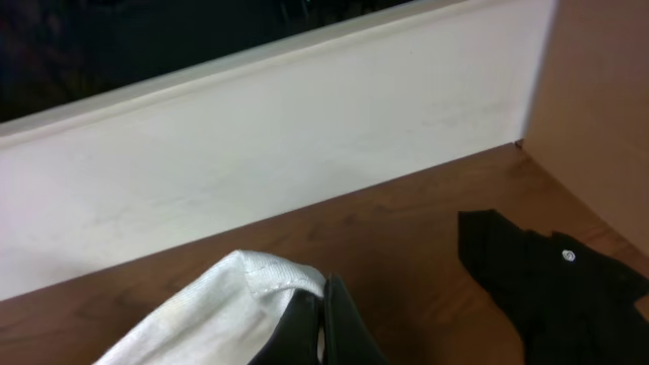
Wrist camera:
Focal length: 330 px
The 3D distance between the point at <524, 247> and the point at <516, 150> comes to 30.4 cm.
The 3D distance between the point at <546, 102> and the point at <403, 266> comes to 46.1 cm.
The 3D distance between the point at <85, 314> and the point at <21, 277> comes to 19.7 cm.
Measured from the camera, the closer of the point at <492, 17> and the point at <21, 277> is the point at <492, 17>.
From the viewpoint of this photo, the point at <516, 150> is 80.1 cm away.
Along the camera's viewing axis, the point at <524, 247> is 59.4 cm out.
